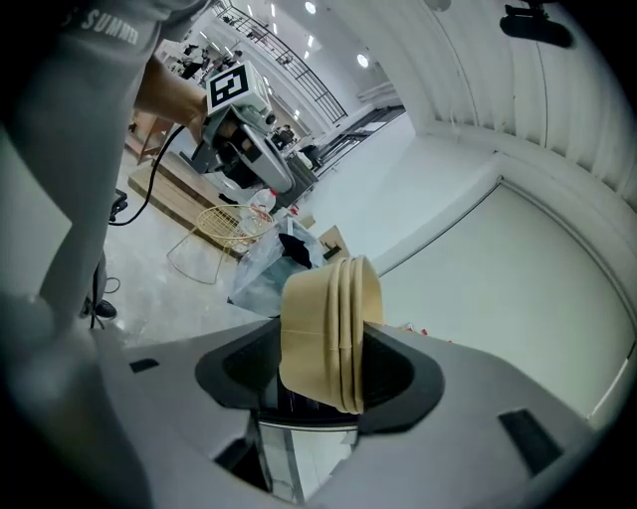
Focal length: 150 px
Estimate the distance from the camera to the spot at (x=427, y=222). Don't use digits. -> ninety-five centimetres
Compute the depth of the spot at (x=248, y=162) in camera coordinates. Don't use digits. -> seventeen centimetres
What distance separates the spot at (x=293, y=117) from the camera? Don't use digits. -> three hundred seventy-eight centimetres
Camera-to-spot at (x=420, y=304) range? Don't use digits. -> ninety-one centimetres
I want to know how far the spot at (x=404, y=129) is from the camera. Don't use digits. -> one hundred seventy-six centimetres
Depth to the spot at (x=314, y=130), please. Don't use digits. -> four hundred twenty-eight centimetres
